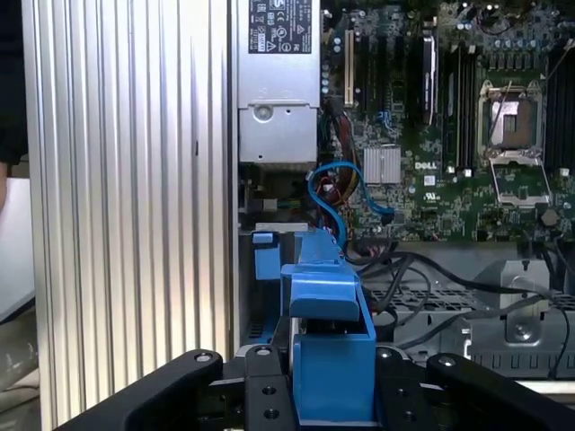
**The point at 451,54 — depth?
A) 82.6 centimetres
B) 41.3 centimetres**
B)

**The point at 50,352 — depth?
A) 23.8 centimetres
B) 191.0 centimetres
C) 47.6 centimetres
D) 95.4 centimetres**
C)

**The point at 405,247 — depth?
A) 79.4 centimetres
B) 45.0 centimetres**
B)

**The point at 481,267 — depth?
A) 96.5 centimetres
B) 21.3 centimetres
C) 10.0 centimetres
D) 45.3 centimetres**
D)

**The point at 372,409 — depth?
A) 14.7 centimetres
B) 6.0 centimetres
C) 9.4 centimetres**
C)

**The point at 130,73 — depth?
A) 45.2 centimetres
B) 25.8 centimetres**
A)

